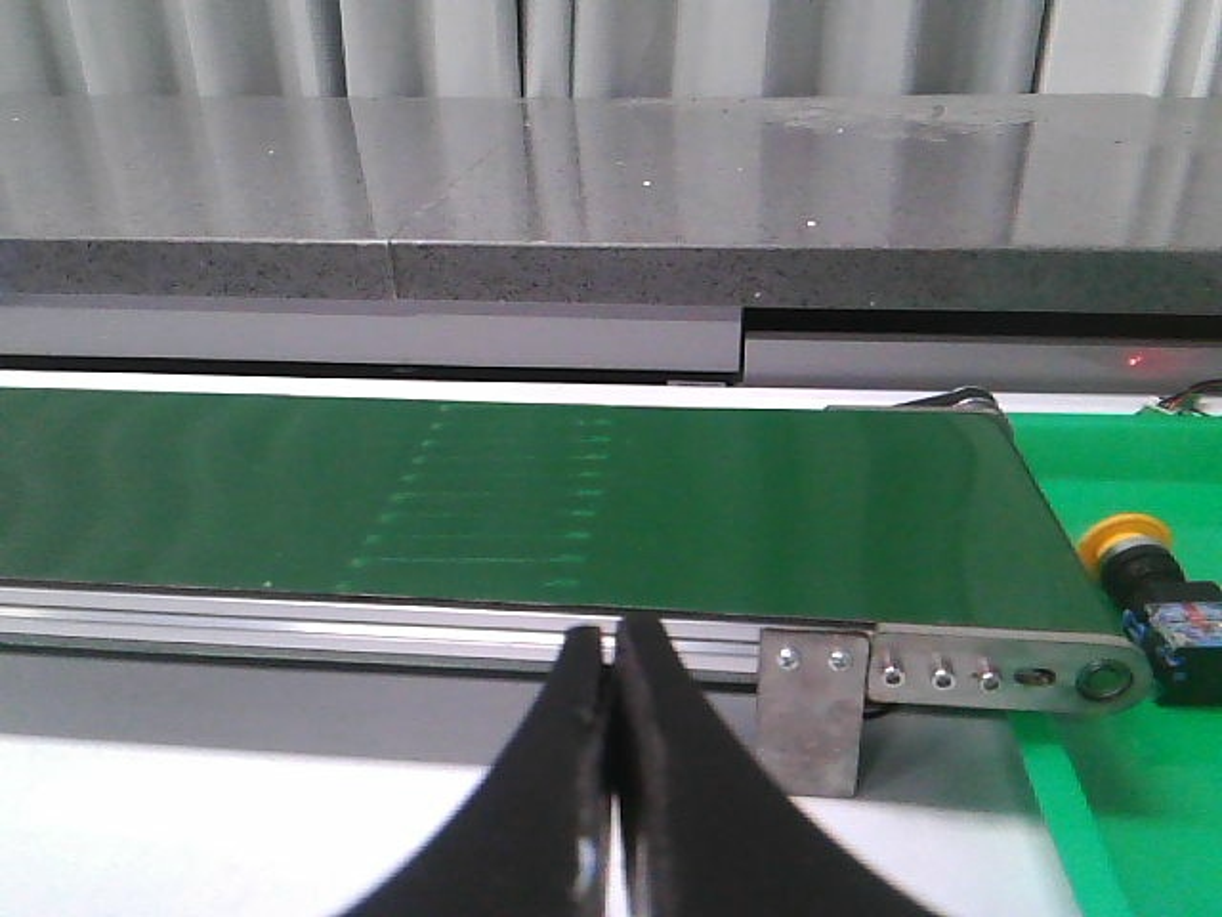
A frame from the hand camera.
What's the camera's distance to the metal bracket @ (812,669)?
29.6cm, roughly.
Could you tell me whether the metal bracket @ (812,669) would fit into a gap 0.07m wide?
Yes
